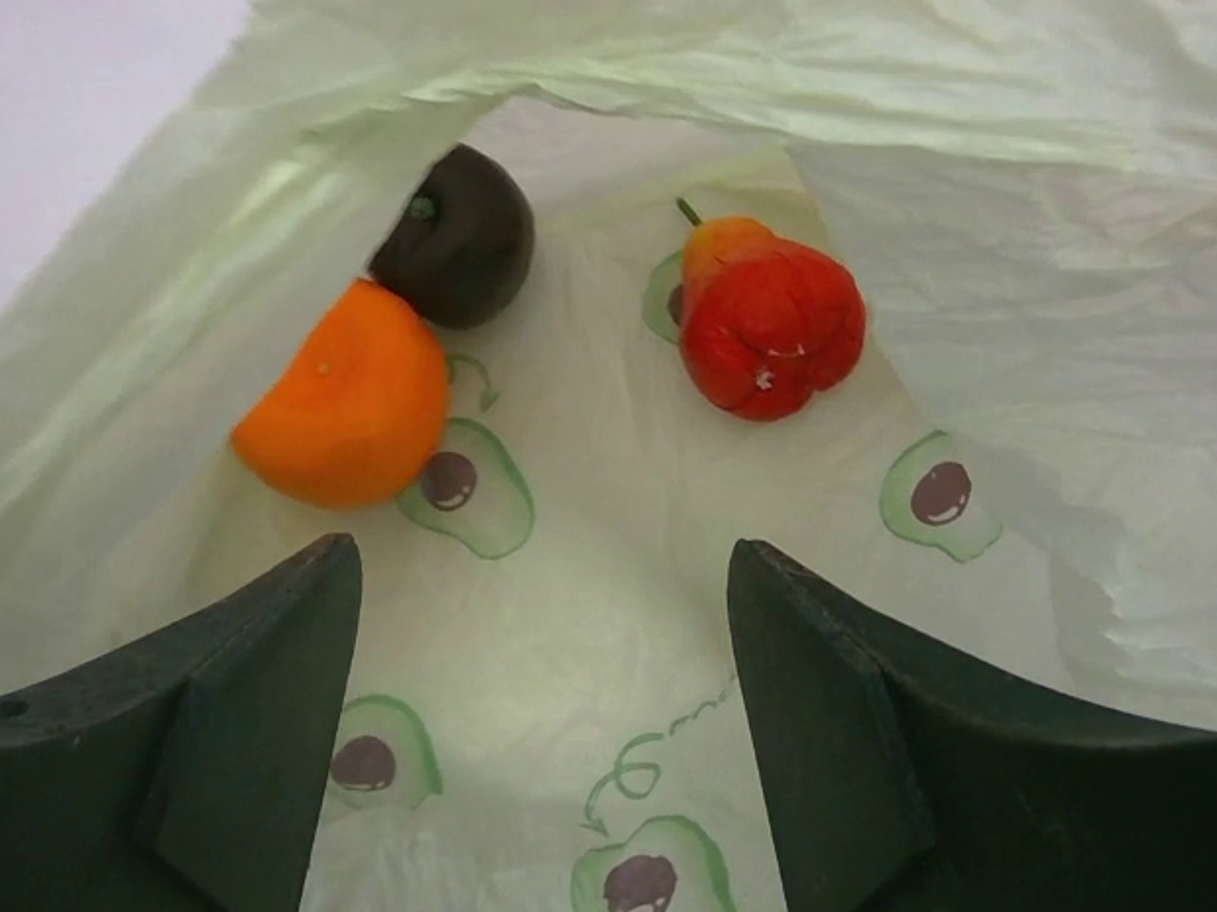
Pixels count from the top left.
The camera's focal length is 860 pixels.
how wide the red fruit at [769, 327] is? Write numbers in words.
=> sixty-three millimetres
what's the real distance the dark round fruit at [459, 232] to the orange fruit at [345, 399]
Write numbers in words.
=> sixty-eight millimetres
